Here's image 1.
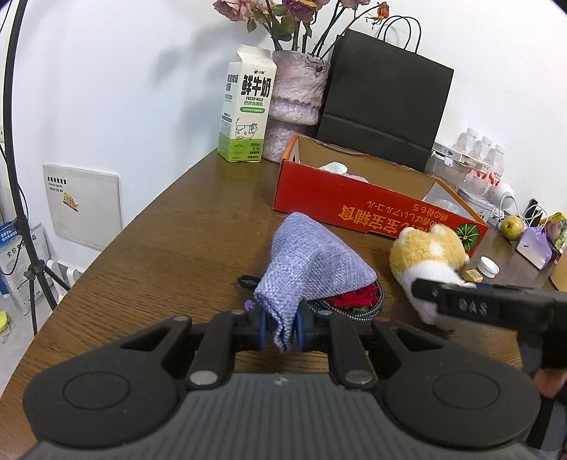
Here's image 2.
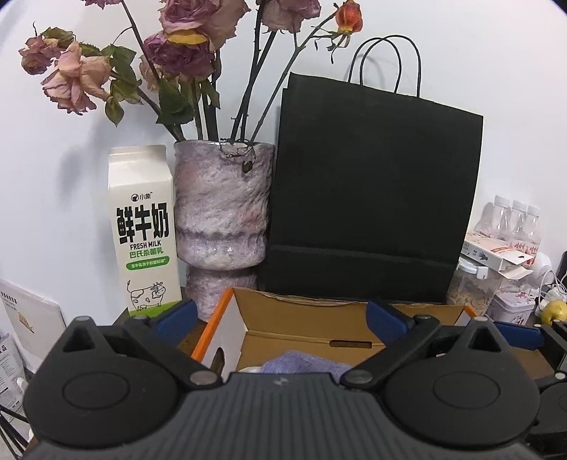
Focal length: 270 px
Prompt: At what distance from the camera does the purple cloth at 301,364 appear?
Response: Roughly 24.9 cm

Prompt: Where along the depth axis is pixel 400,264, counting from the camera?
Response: Roughly 30.5 cm

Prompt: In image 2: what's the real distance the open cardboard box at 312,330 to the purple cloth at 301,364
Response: Roughly 7.6 cm

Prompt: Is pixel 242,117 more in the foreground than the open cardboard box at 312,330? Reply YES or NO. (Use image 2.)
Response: YES

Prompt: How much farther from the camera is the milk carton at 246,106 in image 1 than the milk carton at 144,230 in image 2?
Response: 18.7 cm

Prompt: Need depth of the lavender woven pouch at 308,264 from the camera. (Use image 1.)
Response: Roughly 14.5 cm

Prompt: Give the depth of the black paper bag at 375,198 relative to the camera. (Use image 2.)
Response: Roughly 28.7 cm

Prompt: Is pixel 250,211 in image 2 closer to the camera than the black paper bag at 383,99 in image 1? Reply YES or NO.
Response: YES

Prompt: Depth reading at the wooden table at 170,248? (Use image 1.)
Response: Roughly 24.2 cm

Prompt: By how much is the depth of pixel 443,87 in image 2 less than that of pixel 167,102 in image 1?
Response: 25.7 cm

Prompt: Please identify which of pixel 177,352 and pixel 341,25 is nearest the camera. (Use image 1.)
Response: Pixel 177,352

